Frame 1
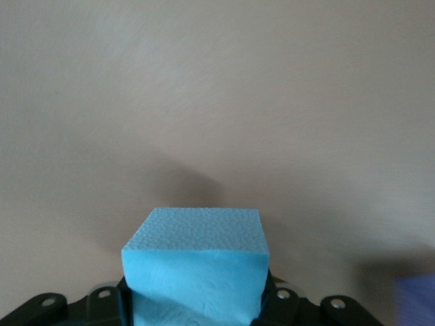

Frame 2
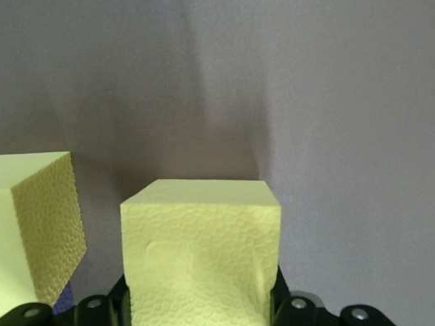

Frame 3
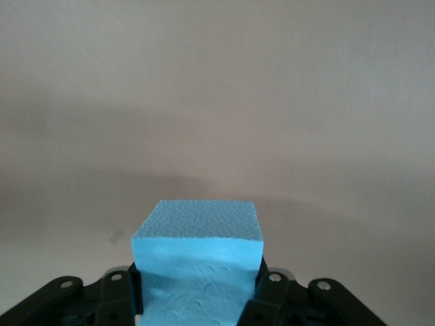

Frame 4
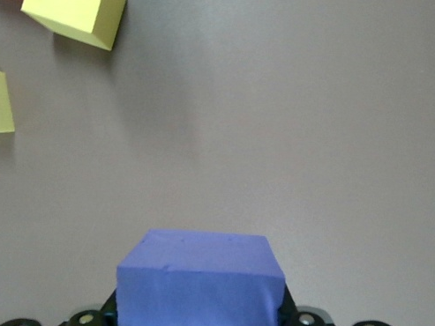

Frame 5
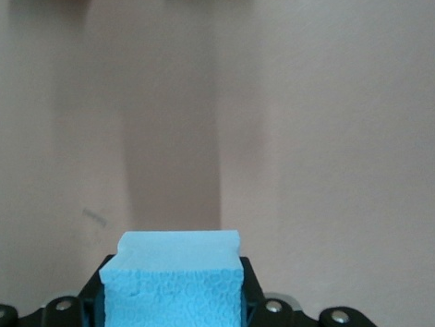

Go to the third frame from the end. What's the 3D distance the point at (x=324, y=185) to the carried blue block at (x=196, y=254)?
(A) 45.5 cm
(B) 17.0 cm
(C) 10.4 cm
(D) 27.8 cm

(B) 17.0 cm

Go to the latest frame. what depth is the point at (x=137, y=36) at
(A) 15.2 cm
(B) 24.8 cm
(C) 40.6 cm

(B) 24.8 cm

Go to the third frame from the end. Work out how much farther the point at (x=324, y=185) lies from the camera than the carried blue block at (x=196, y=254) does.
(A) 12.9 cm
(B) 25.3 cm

(A) 12.9 cm

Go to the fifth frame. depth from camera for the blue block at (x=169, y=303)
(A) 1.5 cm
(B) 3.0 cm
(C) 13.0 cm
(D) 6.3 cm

(C) 13.0 cm

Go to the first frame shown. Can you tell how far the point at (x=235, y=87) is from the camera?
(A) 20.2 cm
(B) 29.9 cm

(A) 20.2 cm

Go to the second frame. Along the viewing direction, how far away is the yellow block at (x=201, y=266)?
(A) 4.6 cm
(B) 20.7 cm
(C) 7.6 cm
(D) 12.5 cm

(D) 12.5 cm

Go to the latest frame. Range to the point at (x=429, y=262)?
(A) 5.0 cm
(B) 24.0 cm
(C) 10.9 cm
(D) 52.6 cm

(B) 24.0 cm

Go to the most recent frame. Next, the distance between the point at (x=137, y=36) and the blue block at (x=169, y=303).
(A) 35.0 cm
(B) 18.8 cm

(B) 18.8 cm

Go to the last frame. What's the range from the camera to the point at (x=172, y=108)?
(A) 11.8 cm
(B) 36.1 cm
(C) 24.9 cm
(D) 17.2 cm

(C) 24.9 cm

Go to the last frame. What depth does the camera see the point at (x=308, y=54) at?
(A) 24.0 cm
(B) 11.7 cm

(A) 24.0 cm

